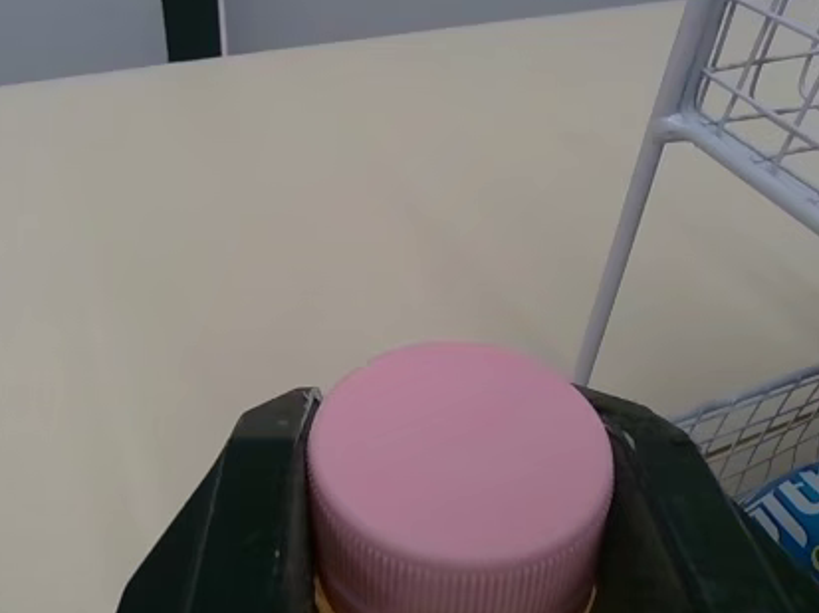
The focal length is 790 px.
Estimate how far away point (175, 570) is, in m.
0.064
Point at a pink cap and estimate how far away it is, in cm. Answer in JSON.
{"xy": [461, 463], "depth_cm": 7.5}
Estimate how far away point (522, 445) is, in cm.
7.7
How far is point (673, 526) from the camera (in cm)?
6.6
